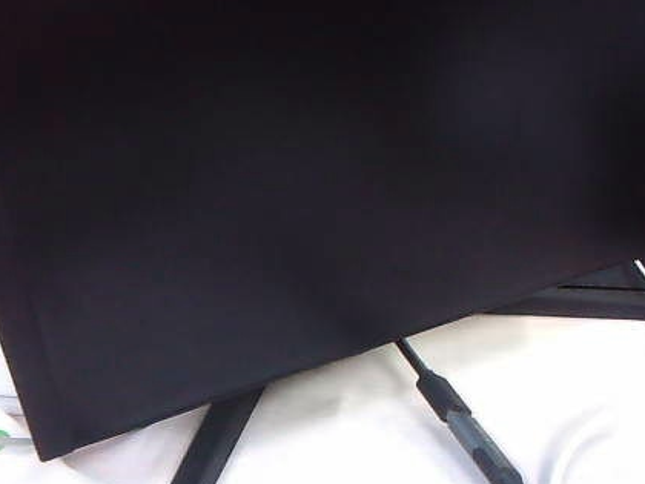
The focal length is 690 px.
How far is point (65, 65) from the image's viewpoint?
0.239 metres

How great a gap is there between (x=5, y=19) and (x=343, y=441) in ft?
0.766

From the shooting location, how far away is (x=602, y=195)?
371 millimetres

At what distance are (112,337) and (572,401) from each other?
23.6 centimetres

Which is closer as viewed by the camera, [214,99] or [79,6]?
[79,6]

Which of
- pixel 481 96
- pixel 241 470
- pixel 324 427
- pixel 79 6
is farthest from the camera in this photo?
pixel 324 427

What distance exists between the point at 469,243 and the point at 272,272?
0.105 m

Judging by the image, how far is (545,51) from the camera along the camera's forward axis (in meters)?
0.315

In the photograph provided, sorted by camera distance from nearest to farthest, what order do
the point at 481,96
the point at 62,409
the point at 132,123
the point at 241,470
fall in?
the point at 132,123 → the point at 62,409 → the point at 481,96 → the point at 241,470

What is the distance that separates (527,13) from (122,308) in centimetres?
21.1

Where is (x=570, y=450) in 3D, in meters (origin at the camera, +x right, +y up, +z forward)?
(0.121, -0.102, 0.329)

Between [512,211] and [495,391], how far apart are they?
0.335 ft

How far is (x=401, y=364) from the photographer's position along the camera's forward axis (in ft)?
1.327

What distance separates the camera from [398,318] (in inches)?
13.80

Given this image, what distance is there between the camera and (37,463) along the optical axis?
1.099 ft

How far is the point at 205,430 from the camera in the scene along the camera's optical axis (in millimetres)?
350

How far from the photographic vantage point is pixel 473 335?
0.429 m

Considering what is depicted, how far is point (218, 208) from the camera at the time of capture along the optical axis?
282 millimetres

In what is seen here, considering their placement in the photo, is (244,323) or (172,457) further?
(172,457)

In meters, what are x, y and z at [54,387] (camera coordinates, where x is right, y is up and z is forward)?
(-0.106, -0.058, 0.284)

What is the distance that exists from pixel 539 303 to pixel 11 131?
328mm

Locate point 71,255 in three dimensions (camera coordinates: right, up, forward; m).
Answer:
(-0.092, -0.005, 0.265)
